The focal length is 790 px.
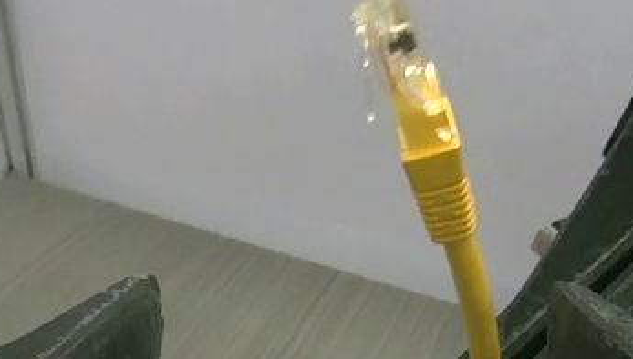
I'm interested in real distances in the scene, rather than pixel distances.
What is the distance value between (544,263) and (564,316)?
1.96 inches

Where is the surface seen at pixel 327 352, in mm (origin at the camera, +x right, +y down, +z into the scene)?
(10, 148, 670)

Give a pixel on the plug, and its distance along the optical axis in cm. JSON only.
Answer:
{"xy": [405, 84], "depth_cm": 11.9}

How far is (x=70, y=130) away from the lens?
889mm

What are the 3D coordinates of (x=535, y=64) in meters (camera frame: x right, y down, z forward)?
(0.180, -0.094, 0.637)

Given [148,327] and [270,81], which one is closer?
[148,327]

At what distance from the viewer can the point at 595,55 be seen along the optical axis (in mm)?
614

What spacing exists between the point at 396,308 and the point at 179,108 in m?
0.299

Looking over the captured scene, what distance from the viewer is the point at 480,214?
2.339 ft

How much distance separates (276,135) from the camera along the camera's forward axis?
30.49 inches

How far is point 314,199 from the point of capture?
2.574 ft

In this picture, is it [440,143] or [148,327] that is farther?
[148,327]

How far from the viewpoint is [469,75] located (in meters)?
0.665

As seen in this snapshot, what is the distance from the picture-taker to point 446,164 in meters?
0.121

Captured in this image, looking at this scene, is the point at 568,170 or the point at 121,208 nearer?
the point at 568,170

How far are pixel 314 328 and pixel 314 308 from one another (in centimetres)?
2.7

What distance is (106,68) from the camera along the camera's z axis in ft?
2.722
